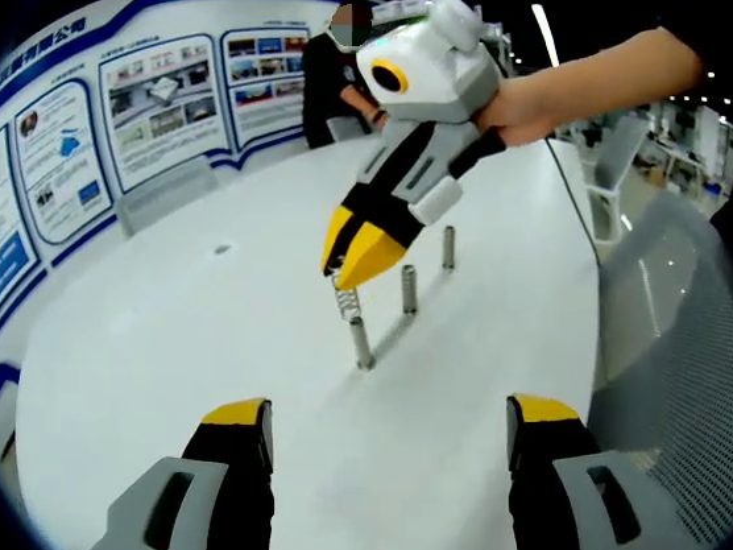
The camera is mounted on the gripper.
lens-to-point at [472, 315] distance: 284mm
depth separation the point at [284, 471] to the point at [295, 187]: 581mm
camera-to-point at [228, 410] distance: 91mm
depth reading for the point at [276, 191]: 752mm
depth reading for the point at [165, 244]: 590mm
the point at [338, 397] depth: 229mm
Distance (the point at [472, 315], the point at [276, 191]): 663mm
